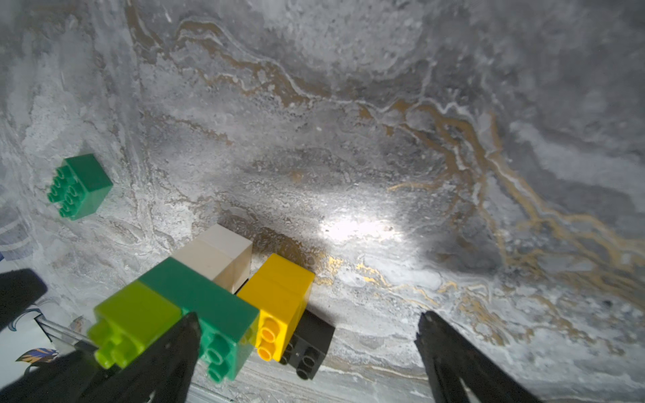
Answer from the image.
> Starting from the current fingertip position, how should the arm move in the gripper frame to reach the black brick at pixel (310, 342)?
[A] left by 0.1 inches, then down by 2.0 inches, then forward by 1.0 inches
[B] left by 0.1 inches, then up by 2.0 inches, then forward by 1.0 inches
A
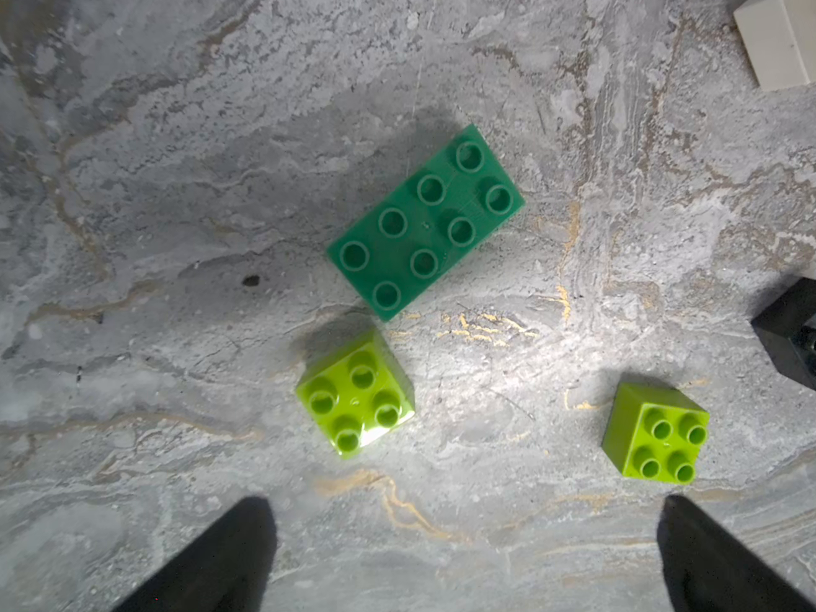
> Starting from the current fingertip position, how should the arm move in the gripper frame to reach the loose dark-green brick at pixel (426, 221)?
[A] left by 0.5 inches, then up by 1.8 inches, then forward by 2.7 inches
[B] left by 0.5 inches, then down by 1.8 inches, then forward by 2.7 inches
A
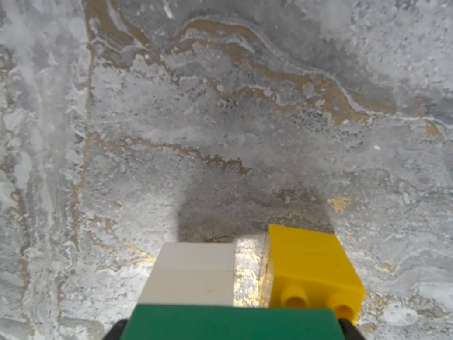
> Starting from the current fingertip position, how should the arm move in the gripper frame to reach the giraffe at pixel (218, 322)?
left by 0.2 inches, then up by 0.7 inches, then back by 0.4 inches
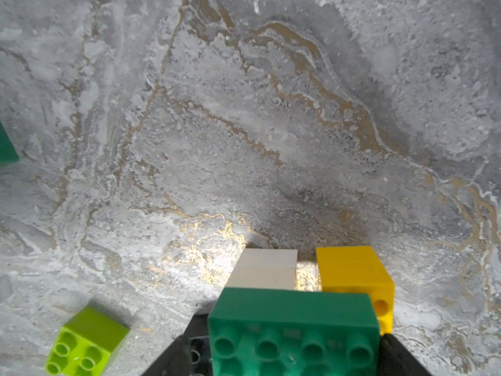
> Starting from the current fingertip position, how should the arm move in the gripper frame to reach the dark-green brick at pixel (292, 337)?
right by 0.0 inches, then up by 0.4 inches, then back by 0.1 inches
